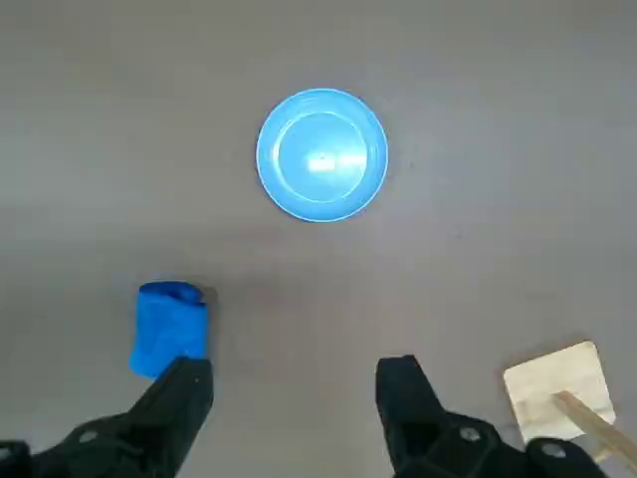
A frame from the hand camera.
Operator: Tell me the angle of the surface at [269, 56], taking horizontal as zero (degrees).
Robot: 0 deg
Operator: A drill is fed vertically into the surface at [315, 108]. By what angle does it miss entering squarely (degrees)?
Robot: 18 deg
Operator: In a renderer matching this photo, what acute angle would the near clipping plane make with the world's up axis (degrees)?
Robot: 83 deg
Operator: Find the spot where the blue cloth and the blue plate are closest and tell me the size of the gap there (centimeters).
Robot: 18.2cm
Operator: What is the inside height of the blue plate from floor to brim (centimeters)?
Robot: 1.5cm
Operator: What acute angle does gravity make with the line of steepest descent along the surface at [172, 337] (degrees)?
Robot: 81 deg
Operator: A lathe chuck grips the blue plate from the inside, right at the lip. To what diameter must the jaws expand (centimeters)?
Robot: 18.4cm
